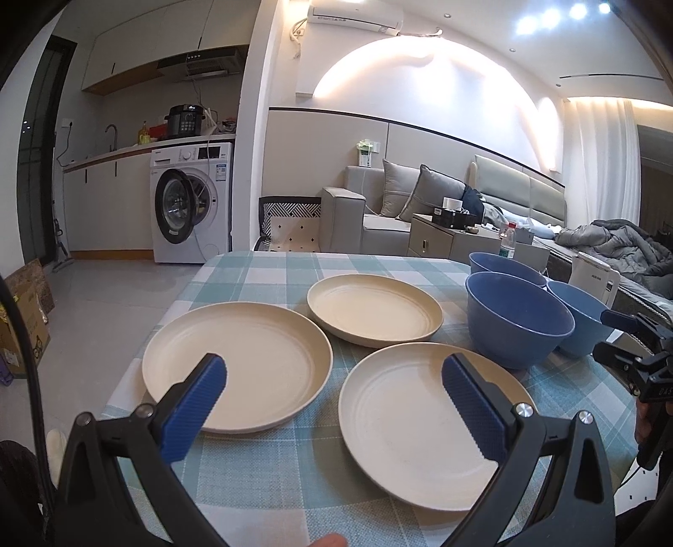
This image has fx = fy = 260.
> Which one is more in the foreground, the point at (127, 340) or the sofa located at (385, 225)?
the point at (127, 340)
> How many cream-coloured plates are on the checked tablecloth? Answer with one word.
Three
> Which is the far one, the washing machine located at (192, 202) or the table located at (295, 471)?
the washing machine
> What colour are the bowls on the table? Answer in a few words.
Blue
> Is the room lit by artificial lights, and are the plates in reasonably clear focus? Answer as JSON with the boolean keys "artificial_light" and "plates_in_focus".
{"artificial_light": true, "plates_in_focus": true}
